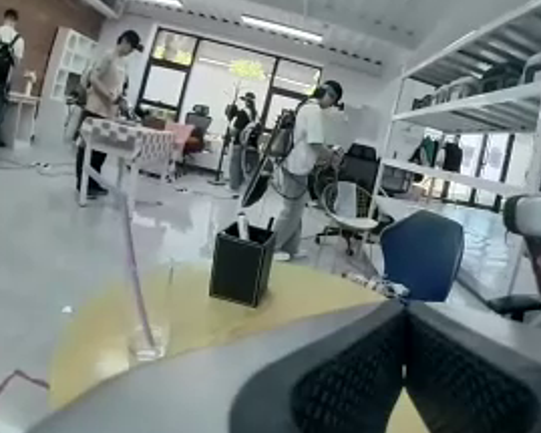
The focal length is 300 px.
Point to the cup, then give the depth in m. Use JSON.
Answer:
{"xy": [145, 339], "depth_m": 0.431}

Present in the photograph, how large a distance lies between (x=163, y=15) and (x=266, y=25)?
7.980 ft

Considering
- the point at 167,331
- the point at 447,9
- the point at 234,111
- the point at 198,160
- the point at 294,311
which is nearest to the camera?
the point at 167,331

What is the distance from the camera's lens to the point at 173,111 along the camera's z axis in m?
5.736

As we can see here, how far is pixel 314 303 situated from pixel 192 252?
228.5cm

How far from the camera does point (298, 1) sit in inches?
140.83

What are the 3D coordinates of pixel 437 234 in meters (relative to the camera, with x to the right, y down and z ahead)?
(0.741, 0.109, 1.257)

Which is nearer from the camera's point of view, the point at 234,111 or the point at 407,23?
the point at 407,23

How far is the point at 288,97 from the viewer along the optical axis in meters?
5.247

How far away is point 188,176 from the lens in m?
5.460

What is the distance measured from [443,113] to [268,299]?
1816 millimetres

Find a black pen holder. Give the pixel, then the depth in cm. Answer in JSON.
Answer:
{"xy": [240, 266], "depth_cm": 56.9}

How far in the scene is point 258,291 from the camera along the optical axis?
582 mm

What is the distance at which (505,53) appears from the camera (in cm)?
129.9

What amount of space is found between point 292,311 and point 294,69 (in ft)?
17.332

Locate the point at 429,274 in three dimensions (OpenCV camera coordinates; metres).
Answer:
(0.686, 0.292, 1.254)

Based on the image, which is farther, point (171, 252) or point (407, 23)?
point (407, 23)

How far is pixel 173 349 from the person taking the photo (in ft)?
1.489

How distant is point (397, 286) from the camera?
1.374 metres
